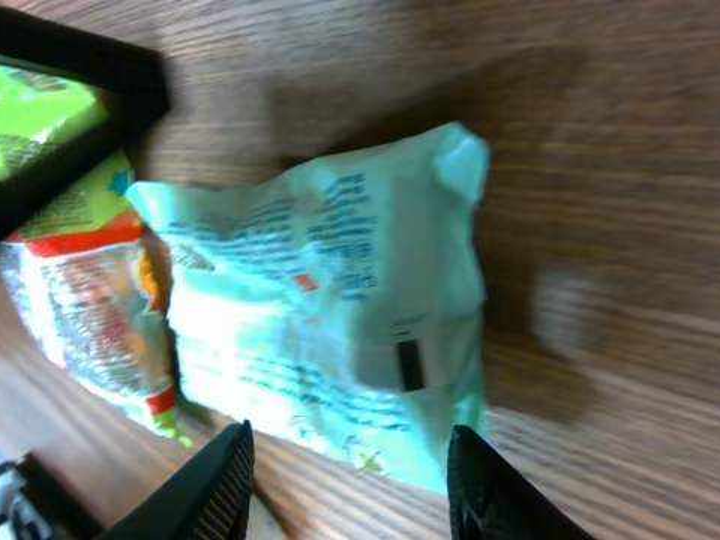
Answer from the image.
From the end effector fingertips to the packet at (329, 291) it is 3.2cm.
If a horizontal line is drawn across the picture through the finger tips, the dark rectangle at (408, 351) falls above it.
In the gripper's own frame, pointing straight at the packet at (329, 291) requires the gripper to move up.
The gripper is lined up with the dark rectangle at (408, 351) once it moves 1.2cm to the right and 1.6cm up.
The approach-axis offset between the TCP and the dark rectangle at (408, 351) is 1.0cm.
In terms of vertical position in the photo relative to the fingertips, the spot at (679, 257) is further up.
